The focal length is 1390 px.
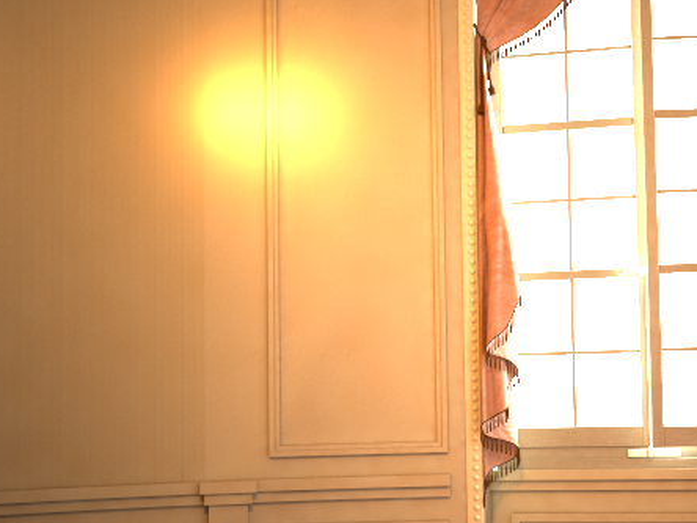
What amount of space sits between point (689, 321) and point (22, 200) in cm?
259

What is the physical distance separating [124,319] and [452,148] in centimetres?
144

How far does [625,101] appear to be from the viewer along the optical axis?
18.5 feet

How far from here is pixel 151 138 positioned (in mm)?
5581

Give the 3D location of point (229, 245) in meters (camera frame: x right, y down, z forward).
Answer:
(-0.46, -0.06, 5.59)

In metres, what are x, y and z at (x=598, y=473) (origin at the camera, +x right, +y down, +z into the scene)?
(1.00, 0.85, 5.51)

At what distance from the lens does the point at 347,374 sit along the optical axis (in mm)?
5556

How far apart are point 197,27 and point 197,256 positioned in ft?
2.98

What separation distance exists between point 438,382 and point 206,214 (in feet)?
3.68

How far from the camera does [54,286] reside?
545 centimetres

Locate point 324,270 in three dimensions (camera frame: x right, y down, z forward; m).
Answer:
(-0.09, 0.04, 5.60)

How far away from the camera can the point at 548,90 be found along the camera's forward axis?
5.76 metres

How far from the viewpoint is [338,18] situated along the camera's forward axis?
5.69 meters

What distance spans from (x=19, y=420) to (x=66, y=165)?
3.19 ft

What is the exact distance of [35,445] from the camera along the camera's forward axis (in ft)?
17.6

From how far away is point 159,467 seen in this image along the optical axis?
5.47 meters

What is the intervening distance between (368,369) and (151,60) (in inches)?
58.1

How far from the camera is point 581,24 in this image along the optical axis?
573cm
